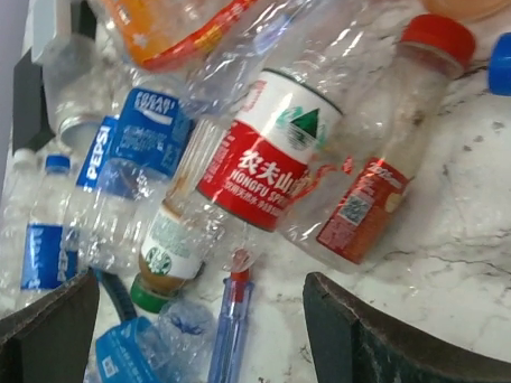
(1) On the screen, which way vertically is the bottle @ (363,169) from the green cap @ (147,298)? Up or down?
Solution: up
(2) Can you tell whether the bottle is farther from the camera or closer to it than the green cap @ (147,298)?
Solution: closer
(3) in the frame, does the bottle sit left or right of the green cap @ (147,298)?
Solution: right
